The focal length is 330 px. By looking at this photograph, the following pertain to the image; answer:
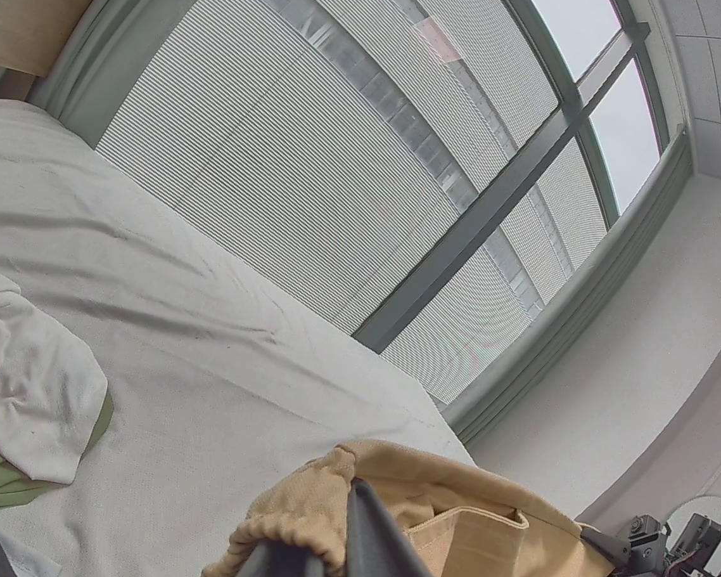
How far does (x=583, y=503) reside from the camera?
4.502ft

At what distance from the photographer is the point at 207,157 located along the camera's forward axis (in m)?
1.005

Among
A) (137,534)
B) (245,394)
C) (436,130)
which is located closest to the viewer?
(137,534)

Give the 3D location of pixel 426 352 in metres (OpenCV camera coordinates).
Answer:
(0.334, 0.321, 1.634)

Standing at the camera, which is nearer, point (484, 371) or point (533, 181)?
point (533, 181)

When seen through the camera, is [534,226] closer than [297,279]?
No

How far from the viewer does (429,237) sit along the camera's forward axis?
149.4 centimetres

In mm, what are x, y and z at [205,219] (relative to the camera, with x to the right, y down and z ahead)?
(-545, -253, 1077)

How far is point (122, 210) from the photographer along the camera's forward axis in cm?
62.2

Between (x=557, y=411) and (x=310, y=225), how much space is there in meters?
1.760

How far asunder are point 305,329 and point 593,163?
1830 mm

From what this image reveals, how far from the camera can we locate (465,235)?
146.4 cm

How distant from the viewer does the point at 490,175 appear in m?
1.487

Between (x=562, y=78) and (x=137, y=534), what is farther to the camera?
(x=562, y=78)

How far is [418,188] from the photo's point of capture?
137.2 centimetres

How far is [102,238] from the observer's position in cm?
47.6

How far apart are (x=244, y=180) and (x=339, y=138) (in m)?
0.380

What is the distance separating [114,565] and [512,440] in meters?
2.131

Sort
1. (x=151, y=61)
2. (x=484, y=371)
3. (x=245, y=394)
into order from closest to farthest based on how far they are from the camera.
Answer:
(x=245, y=394), (x=151, y=61), (x=484, y=371)

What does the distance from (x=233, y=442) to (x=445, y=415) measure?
5.489 ft

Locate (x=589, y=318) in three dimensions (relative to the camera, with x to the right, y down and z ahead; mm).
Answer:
(1453, 171, 1856)

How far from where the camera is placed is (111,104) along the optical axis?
741mm

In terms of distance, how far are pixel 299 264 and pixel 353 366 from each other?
19.31 inches
